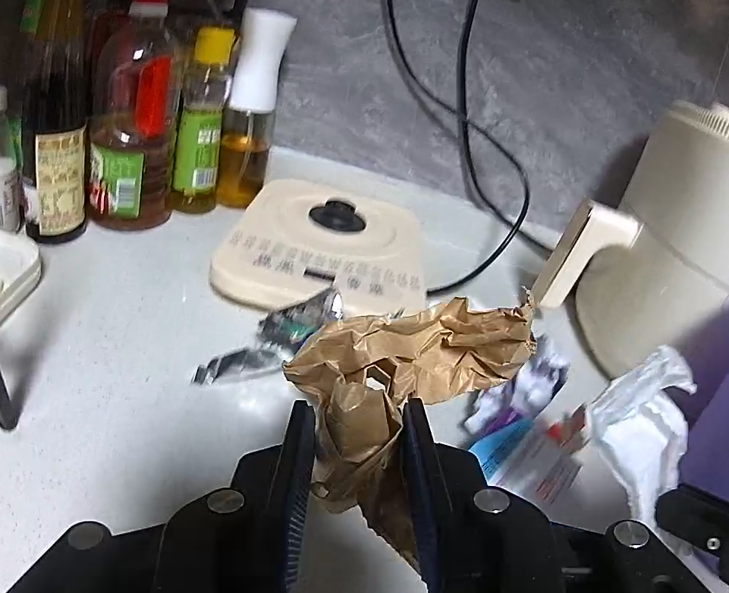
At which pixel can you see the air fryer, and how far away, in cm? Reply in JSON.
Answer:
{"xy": [718, 244], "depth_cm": 28.5}

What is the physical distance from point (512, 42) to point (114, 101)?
0.39 meters

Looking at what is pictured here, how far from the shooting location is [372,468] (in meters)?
0.12

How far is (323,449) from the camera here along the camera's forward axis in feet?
0.41

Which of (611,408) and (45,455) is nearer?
(611,408)

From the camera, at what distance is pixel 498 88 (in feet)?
1.50

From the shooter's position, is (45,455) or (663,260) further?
(663,260)

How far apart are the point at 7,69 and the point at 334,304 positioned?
368mm

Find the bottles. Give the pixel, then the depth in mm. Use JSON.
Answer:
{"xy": [127, 115], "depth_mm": 336}

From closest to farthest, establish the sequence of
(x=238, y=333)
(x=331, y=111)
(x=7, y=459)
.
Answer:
(x=7, y=459), (x=238, y=333), (x=331, y=111)

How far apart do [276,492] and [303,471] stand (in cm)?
1.7

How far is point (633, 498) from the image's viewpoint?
15.3cm

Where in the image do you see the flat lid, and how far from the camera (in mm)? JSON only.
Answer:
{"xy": [325, 251], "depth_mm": 392}

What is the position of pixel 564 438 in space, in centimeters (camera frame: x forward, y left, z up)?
(29.5, -14.0, -9.9)

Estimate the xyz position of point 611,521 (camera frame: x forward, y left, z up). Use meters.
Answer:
(0.253, -0.165, -0.148)

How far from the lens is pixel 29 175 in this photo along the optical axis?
0.994 feet

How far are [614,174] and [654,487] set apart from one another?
0.43m

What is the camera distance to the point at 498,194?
0.52 metres

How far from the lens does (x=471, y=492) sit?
81 millimetres

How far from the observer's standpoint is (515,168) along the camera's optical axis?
500 millimetres
